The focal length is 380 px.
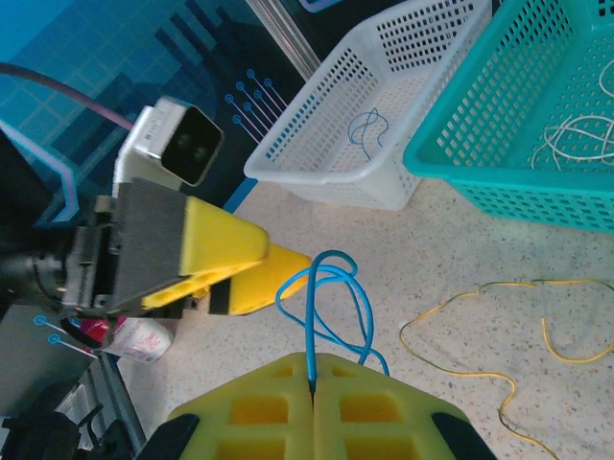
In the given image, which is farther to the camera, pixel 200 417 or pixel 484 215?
pixel 484 215

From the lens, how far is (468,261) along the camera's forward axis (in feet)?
1.17

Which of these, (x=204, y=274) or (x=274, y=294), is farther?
(x=274, y=294)

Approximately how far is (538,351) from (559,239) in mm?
101

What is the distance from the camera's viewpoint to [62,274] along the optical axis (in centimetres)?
19.6

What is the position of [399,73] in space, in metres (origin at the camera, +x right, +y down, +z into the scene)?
(0.155, -0.273, 0.634)

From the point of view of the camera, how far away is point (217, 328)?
532 mm

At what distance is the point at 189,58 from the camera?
2.322 feet

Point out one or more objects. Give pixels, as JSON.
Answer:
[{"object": "blue cable", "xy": [331, 287]}]

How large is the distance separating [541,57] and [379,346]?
357mm

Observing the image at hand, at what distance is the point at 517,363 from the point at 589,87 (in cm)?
30.1

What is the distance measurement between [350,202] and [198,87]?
43.4 cm

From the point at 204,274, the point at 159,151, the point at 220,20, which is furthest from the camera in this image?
the point at 220,20

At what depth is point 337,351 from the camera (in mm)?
386

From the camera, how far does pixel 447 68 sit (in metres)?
0.40

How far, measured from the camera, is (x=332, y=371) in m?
0.08

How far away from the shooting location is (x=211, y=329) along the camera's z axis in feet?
1.78

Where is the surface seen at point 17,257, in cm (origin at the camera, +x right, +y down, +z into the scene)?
(-16.0, 1.3, 20.4)
